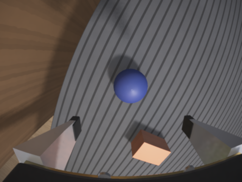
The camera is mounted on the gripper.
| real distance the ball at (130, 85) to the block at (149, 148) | 0.142 m |
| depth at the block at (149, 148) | 0.241 m |
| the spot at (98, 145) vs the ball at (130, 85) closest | the ball at (130, 85) |
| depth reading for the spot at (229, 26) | 0.218 m |
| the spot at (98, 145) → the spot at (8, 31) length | 0.436 m |
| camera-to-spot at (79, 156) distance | 0.312 m |
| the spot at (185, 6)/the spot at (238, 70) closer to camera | the spot at (185, 6) |
